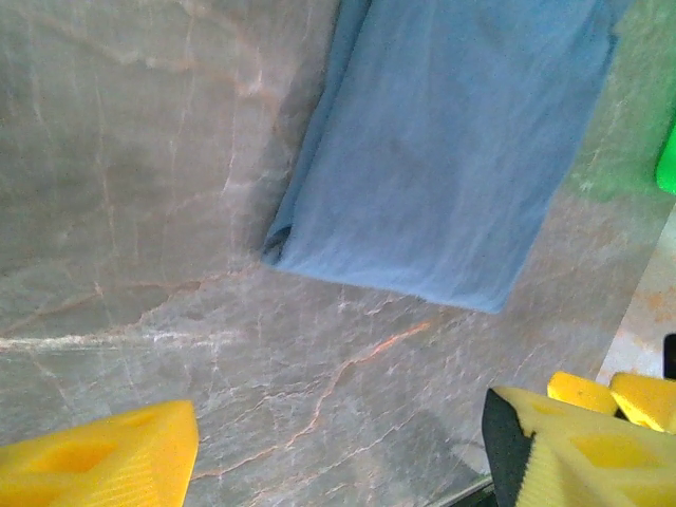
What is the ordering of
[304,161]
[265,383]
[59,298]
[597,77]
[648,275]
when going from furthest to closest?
[648,275], [597,77], [265,383], [304,161], [59,298]

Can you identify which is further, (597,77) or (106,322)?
(597,77)

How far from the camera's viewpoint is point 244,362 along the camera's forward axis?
0.20 metres

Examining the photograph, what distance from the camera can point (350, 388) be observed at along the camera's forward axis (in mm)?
254

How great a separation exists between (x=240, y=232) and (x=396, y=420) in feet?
0.67

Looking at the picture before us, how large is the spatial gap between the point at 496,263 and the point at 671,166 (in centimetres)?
35.2

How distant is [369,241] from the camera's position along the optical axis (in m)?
0.19

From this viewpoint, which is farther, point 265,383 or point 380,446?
point 380,446

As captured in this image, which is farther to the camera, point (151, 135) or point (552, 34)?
point (552, 34)

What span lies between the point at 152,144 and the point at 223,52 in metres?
0.04

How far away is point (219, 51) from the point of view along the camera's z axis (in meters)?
0.14

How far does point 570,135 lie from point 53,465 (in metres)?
0.33

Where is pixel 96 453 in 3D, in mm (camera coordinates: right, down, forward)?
(-40, 34, 70)

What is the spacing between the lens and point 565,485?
6.2cm

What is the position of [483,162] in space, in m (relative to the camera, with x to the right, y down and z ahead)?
(0.084, -0.052, 0.231)

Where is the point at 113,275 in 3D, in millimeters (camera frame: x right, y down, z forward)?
(-77, 7, 146)

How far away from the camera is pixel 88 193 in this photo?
13.3 cm

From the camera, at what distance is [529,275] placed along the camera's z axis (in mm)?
367

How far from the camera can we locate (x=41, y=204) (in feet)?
0.41

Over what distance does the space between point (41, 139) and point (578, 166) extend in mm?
383

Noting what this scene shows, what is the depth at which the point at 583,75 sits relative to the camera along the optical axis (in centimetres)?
27.0

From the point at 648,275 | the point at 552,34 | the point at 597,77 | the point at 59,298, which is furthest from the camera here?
the point at 648,275

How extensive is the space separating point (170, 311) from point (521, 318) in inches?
13.00
